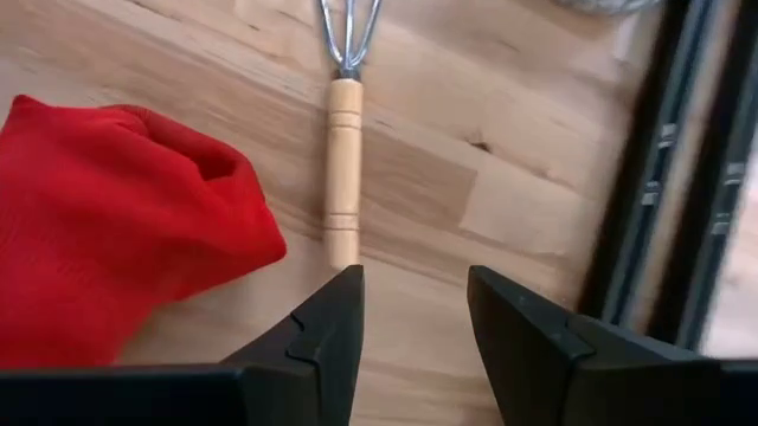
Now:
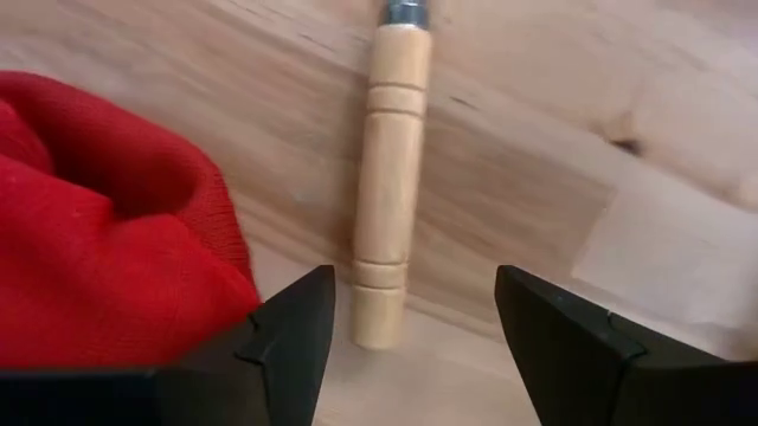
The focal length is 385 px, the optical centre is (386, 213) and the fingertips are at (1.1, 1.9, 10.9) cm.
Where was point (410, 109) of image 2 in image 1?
[354, 125]
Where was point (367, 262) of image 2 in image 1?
[334, 216]
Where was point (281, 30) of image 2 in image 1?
[274, 84]
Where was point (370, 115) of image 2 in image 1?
[330, 129]
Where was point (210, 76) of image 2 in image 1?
[228, 110]
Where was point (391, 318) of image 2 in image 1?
[352, 248]
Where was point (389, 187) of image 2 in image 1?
[343, 170]
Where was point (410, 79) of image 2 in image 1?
[353, 108]
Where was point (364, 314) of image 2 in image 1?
[335, 246]
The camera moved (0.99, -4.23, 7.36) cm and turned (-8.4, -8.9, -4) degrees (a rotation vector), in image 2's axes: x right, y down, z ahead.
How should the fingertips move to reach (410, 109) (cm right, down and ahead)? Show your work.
Same point in image 1: (354, 125)
Lens distortion: small
Without the rotation = (354, 125) rotated by (8.4, 8.9, 4) degrees = (422, 63)
Shift in y = 63 - 109 = -46 px
Pixels from centre = 63 - 213 = -150 px
Depth = (focal length * move down - pixels from centre * move ahead) / shift = (385 * (-4.23) - (-150) * 7.36) / (-46) = (-1628.55 - (-1104)) / (-46) = -524.55 / (-46) = 11.4 cm
Right of the camera = (x - centre x) * depth / focal length = (410 - 386) * 11.4 / 385 = 0.7 cm
Down from the camera = (y - centre y) * depth / focal length = (109 - 213) * 11.4 / 385 = -3.1 cm
From the fingertips = (right, down, depth) - fingertips = (0.7, -3.1, 11.4) - (1.1, 1.9, 10.9) = (-0.4, -5.0, 0.5) cm
Between the fingers? no
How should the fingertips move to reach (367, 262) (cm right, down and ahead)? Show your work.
Same point in image 1: (334, 216)
Lens distortion: small
Without the rotation = (334, 216) rotated by (8.4, 8.9, 4) degrees = (396, 158)
Shift in y = 158 - 262 = -104 px
Pixels from centre = 158 - 213 = -55 px
Depth = (focal length * move down - pixels from centre * move ahead) / shift = (385 * (-4.23) - (-55) * 7.36) / (-104) = (-1628.55 - (-404.8)) / (-104) = -1223.75 / (-104) = 11.8 cm
Right of the camera = (x - centre x) * depth / focal length = (367 - 386) * 11.8 / 385 = -0.6 cm
Down from the camera = (y - centre y) * depth / focal length = (262 - 213) * 11.8 / 385 = 1.5 cm
From the fingertips = (right, down, depth) - fingertips = (-0.6, 1.5, 11.8) - (1.1, 1.9, 10.9) = (-1.7, -0.4, 0.9) cm
Between the fingers? maybe
